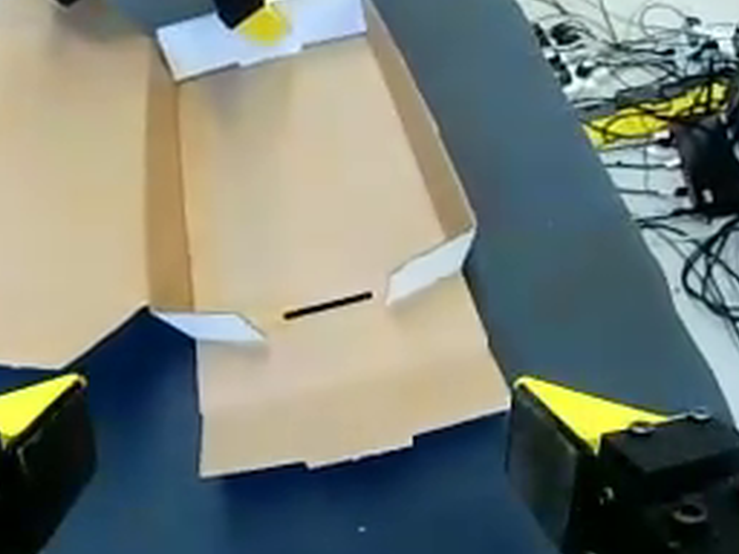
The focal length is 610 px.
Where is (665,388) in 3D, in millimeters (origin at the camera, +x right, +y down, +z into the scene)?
(144, 59, 272)

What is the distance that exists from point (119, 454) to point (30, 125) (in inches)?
6.98

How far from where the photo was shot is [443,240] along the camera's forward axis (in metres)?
0.315

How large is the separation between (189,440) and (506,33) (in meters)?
0.323

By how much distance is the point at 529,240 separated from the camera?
1.037ft

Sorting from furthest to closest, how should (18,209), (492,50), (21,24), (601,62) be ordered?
(601,62)
(492,50)
(21,24)
(18,209)

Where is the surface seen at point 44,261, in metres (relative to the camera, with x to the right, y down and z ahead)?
(-0.149, -0.003, 0.254)

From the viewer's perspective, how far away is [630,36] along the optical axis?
1377 mm

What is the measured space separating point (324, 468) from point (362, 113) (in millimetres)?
208

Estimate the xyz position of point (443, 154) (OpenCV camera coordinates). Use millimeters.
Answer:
(39, -64, 317)

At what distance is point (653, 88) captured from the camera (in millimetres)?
1249

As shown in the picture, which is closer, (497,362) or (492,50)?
(497,362)

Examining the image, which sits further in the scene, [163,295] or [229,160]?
[229,160]

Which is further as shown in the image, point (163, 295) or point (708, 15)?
point (708, 15)

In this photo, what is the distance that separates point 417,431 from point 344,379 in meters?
0.042

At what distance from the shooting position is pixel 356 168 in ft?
1.128

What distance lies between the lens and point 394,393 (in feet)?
0.883

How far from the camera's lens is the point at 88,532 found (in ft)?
0.886

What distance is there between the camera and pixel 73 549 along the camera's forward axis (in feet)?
0.873

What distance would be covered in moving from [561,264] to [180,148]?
23.4cm

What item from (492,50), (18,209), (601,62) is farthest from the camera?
(601,62)

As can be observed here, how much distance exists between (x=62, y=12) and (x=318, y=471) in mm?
292

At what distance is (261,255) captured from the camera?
321mm
